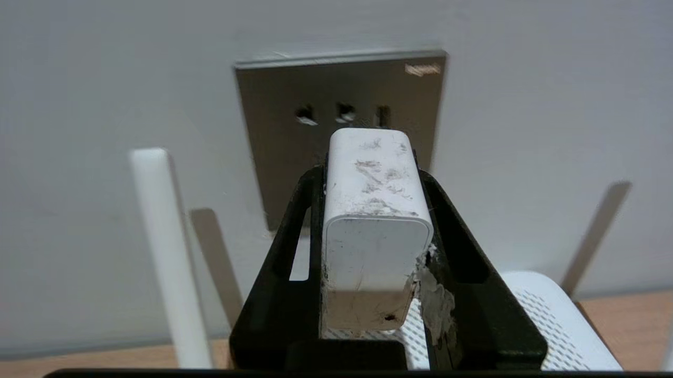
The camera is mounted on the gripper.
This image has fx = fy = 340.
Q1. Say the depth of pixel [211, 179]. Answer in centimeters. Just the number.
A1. 16.8

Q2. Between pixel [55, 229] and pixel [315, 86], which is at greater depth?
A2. pixel [55, 229]

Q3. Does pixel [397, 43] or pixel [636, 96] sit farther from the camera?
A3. pixel [636, 96]

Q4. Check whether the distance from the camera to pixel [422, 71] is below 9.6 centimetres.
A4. no

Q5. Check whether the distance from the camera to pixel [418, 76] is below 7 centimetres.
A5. no

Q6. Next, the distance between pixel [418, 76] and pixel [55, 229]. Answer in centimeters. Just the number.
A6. 19.4

